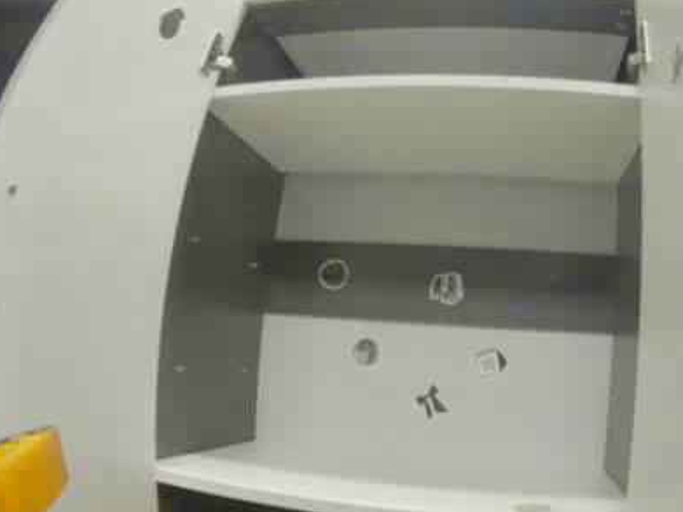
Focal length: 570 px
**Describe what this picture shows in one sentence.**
An open white and dark grey cabinet with empty shelves and a few small sticker-like shapes on its back, with part of an orange object at the lower left edge.

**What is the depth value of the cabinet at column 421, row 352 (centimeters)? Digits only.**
73.7

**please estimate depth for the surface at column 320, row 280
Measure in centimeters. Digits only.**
81.4

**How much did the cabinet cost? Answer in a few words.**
Can't tell from the photo.

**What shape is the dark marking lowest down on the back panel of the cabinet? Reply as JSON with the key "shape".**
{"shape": "bow"}

